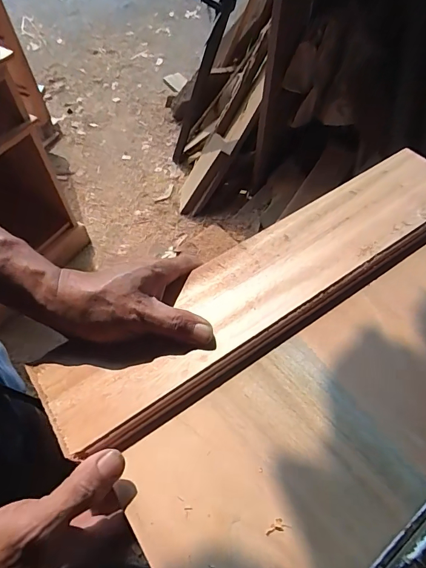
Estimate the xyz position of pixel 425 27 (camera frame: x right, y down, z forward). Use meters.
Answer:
(0.594, -0.714, 1.095)

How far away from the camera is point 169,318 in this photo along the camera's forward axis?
28.7cm

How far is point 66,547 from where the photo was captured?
0.221 meters

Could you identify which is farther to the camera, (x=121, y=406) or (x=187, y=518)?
(x=121, y=406)

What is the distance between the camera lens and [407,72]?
3.903 feet

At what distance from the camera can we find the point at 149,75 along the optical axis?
7.941 ft

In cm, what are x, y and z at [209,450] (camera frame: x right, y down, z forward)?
(-0.2, 11.6, 26.1)

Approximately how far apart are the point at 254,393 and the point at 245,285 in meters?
0.092

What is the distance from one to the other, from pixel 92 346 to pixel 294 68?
1266 mm

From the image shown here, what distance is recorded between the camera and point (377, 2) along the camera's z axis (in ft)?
3.605

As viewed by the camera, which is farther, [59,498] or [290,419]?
[290,419]

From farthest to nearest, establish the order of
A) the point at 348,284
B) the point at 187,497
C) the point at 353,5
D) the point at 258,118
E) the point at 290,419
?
the point at 258,118 → the point at 353,5 → the point at 348,284 → the point at 290,419 → the point at 187,497

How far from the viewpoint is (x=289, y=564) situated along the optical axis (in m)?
0.218

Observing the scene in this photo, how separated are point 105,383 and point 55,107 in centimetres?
241.2

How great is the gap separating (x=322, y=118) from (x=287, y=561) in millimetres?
1401

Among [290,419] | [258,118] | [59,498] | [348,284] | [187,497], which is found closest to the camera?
[59,498]

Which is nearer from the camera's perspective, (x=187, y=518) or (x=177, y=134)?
(x=187, y=518)

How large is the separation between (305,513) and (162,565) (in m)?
0.093

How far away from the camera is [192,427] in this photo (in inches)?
10.72

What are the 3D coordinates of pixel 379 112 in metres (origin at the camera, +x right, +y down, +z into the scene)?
(0.550, -0.565, 1.285)

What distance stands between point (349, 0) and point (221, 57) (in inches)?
26.34

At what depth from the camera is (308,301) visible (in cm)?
31.2

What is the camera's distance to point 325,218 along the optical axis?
1.199ft
